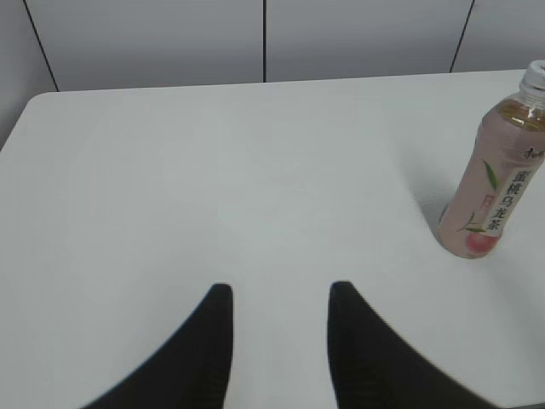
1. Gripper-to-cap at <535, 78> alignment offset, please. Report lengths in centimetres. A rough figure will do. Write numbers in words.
twenty-one centimetres to the right and four centimetres up
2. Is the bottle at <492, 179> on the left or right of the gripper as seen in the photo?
right
